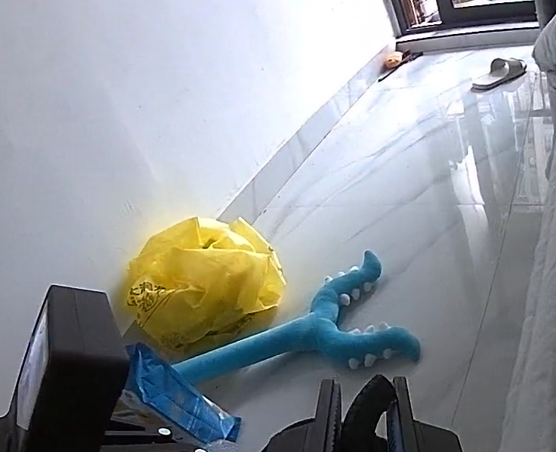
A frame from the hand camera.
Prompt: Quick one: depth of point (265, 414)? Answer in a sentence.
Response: In this image, the depth of point (265, 414) is roughly 76.5 centimeters.

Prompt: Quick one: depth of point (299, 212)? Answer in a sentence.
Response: In this image, the depth of point (299, 212) is roughly 125.9 centimeters.

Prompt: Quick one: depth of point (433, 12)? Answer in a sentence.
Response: In this image, the depth of point (433, 12) is roughly 204.7 centimeters.

